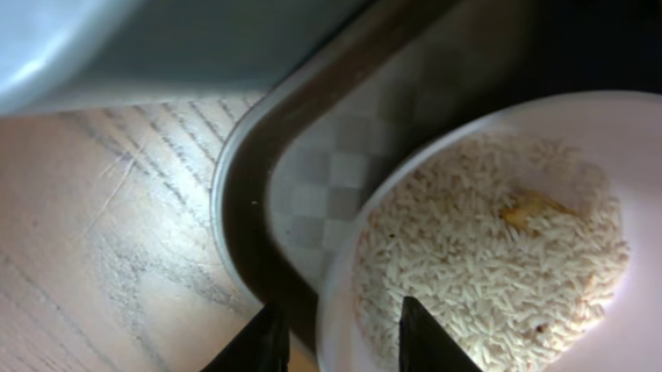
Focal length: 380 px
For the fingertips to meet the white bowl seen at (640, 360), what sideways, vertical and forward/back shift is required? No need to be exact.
right: 96 millimeters, down: 27 millimeters, forward: 15 millimeters
